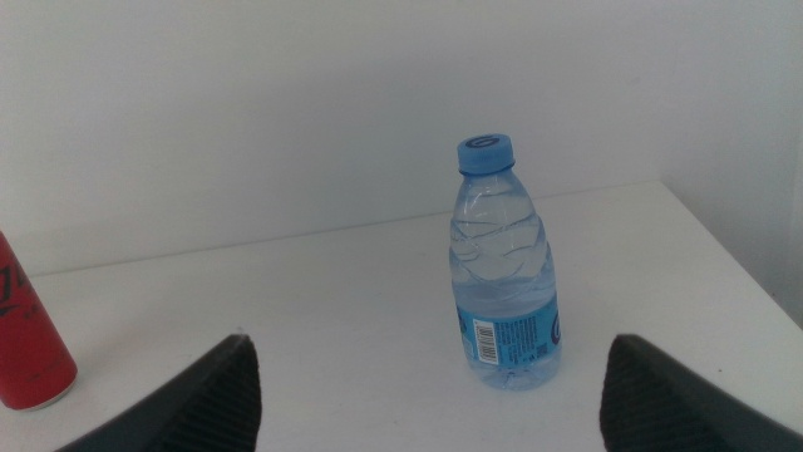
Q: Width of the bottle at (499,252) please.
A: 2.4 in
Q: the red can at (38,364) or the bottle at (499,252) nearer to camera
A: The bottle
